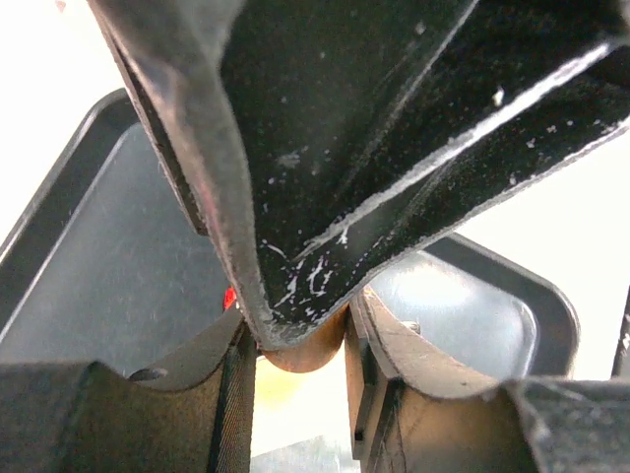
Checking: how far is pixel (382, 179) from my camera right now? 2.3 inches
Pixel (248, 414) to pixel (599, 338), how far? 11.8 inches
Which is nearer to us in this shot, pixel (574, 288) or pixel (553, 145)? Pixel (553, 145)
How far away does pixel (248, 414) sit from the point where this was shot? 4.5 inches
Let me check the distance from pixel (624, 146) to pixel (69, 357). 17.0 inches
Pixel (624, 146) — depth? 13.6 inches
